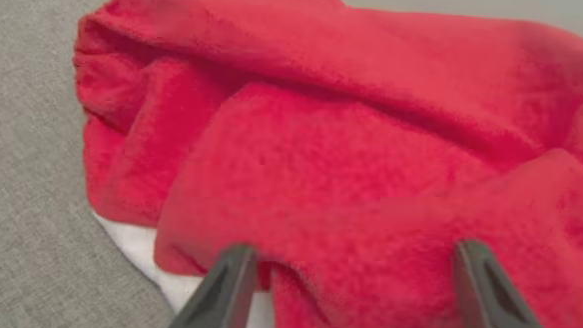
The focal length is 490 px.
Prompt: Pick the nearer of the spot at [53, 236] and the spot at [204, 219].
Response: The spot at [204, 219].

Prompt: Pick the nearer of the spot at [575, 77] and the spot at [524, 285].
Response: The spot at [524, 285].

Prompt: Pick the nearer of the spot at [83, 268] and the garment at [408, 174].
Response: The garment at [408, 174].

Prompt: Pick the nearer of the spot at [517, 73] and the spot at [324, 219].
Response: The spot at [324, 219].

